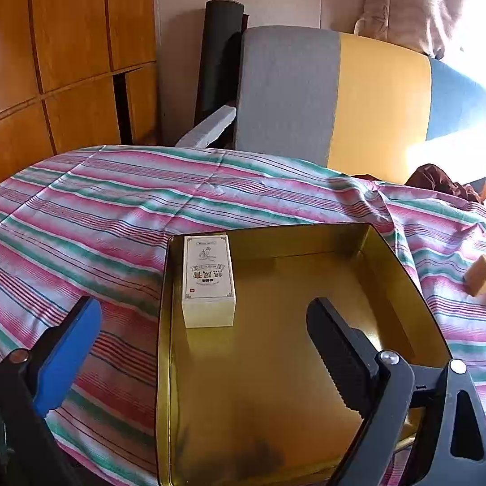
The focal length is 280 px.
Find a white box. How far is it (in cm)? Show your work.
Position in the image: (208, 284)
Endpoints: (182, 282), (233, 279)
Apparent size = sqrt((233 - 182)^2 + (282 - 279)^2) = 51 px
Physical size ≈ 5.1 cm
Depth = focal length * physical size / apparent size = 280 * 5.1 / 51 = 28.0 cm
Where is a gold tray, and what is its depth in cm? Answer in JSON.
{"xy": [253, 411], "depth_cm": 20.3}
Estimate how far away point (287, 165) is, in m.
0.537
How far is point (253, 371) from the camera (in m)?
0.238
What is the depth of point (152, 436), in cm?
18.6
